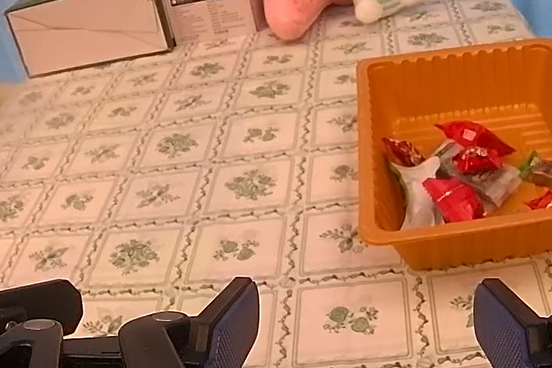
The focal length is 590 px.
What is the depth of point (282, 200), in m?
0.55
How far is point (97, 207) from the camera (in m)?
0.57
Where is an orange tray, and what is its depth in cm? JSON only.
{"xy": [521, 87], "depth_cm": 61.0}
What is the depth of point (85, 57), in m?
0.86
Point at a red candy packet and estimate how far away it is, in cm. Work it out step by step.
Location: (469, 133)
Edge pixels: (439, 128), (506, 143)
Size in the image = √((506 − 439)² + (143 − 128)²) = 69 px
Actual size ≈ 6.6 cm
Depth = focal length × actual size ÷ size in the image = 590 × 6.6 ÷ 69 = 56.4 cm
